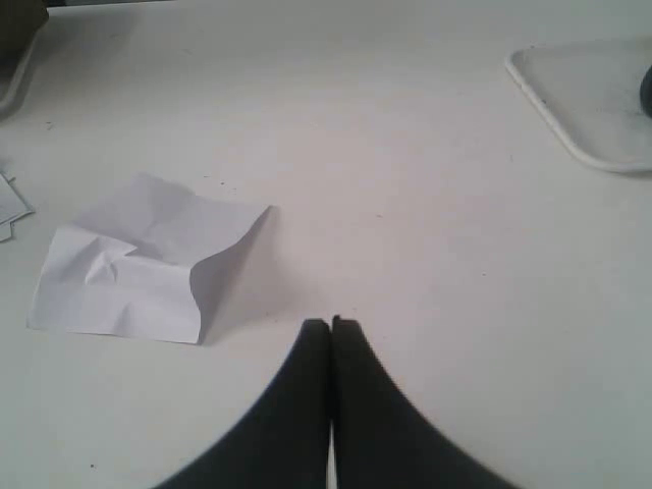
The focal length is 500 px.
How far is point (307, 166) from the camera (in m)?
0.379
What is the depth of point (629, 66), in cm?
46.7
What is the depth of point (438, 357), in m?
0.257
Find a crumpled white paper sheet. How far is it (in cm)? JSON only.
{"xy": [144, 260], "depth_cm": 28.6}
